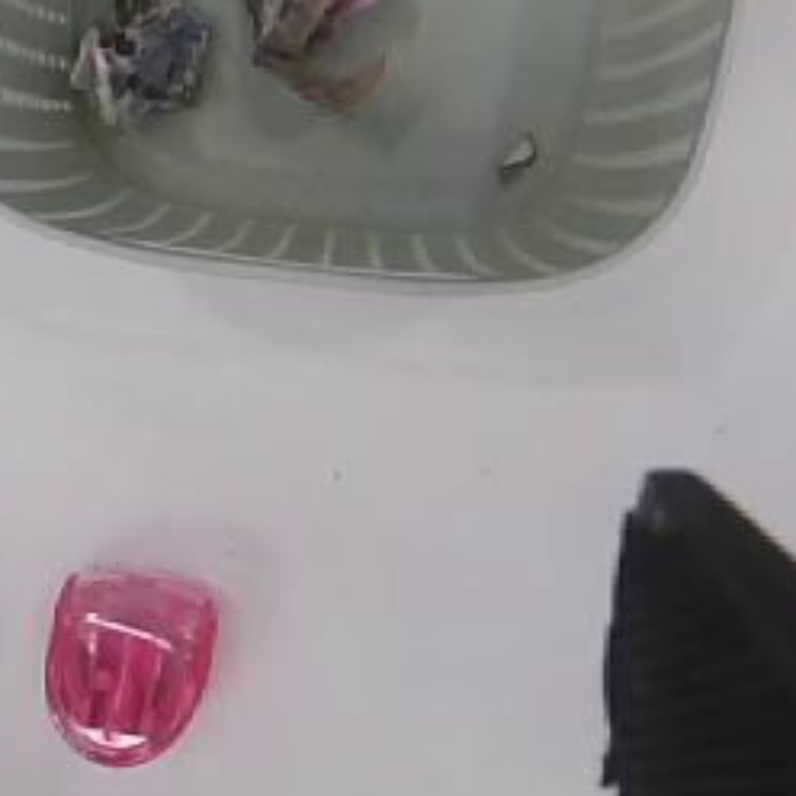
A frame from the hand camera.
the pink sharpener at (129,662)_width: 3.9 cm.
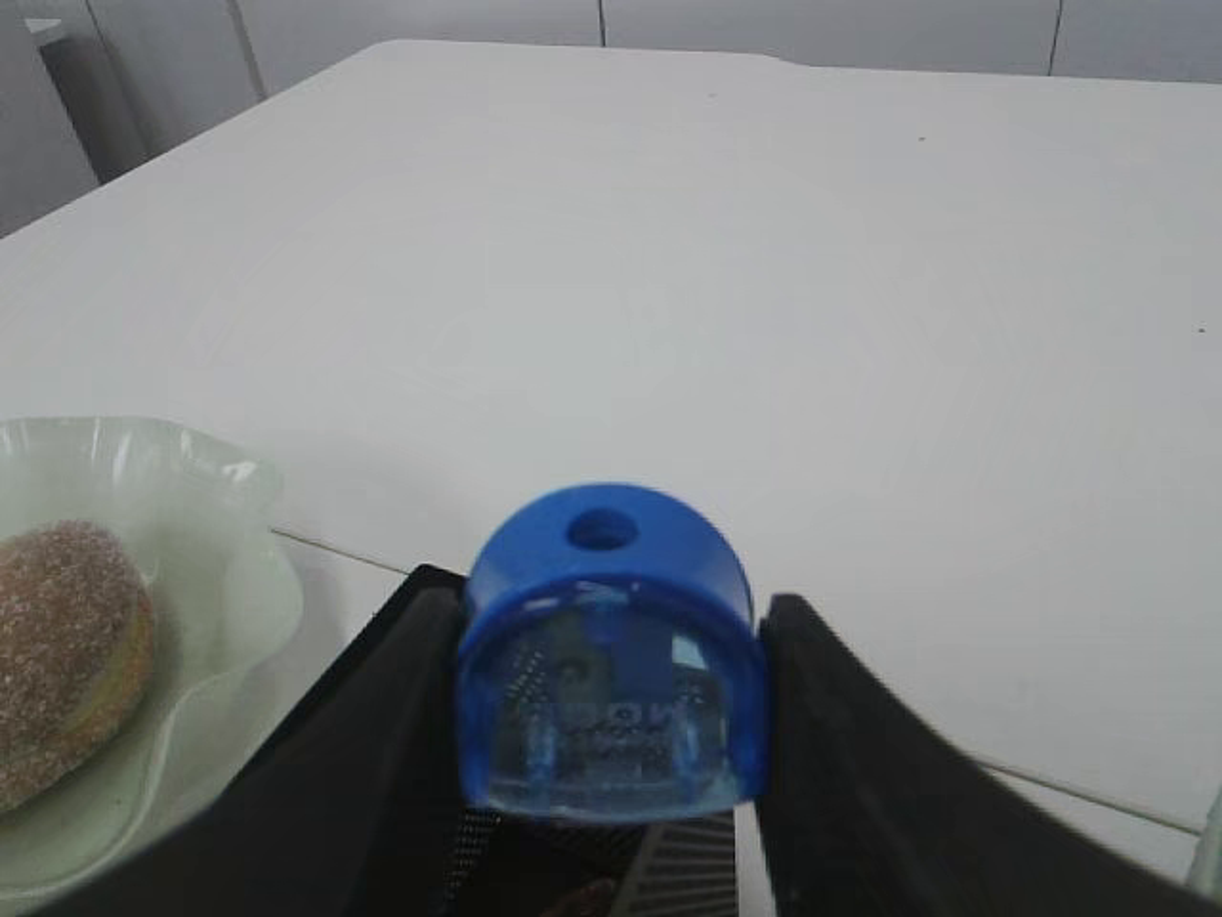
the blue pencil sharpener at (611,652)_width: 3.3 cm.
